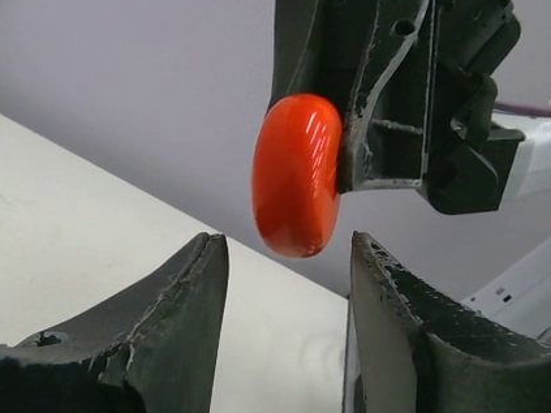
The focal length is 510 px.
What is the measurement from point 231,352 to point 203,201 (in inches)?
12.44

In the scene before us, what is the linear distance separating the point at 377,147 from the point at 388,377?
0.415ft

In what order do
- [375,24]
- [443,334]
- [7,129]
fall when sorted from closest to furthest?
[443,334], [375,24], [7,129]

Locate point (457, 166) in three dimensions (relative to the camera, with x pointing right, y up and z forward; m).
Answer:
(0.115, 0.026, 0.317)

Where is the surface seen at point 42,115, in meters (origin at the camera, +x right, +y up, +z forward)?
(-0.372, 0.146, 0.813)

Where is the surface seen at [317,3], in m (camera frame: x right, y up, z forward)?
(0.017, 0.085, 0.209)

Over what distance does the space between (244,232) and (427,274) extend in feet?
0.979

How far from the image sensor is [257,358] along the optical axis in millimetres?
569

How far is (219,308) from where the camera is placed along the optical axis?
138 millimetres

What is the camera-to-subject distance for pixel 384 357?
8.9cm

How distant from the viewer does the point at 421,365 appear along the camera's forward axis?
6.6 cm

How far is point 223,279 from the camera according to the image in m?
0.146

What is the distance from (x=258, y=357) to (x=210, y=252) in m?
0.472

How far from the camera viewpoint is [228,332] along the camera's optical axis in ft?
1.922

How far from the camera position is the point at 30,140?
753 mm

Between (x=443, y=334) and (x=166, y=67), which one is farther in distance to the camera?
(x=166, y=67)

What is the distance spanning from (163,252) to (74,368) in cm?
62.6

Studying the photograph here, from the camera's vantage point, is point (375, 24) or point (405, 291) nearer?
point (405, 291)

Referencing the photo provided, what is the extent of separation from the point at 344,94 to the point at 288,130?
9.6 centimetres

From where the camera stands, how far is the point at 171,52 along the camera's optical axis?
2.460 feet

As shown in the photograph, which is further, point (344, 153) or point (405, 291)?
point (344, 153)

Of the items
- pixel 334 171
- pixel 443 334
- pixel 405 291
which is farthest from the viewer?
pixel 334 171

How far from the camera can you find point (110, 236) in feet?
2.098
